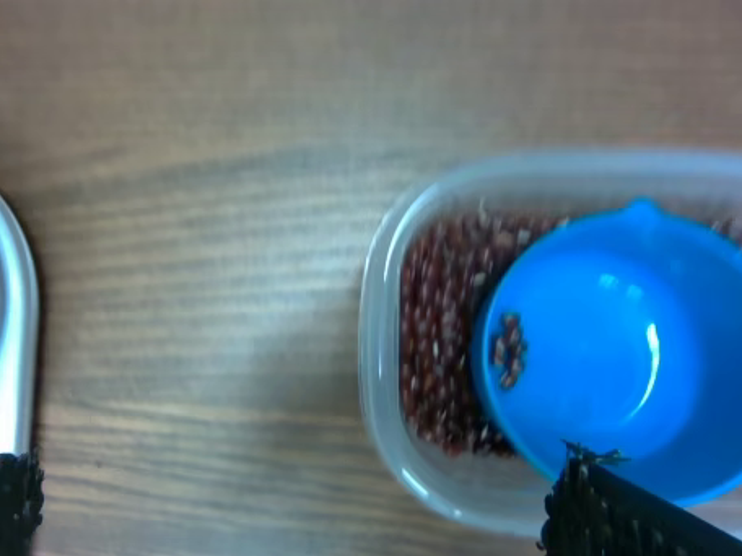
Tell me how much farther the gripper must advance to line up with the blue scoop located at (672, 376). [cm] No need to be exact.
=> 8 centimeters from the fingertips.
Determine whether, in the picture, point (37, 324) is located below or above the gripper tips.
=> In the picture, point (37, 324) is above the gripper tips.
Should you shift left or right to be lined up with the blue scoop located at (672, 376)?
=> Going by the photo, right.
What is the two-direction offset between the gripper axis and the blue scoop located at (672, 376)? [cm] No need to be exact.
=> Go 13 centimeters to the right and 3 centimeters down.
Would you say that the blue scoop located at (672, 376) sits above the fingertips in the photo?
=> Yes.
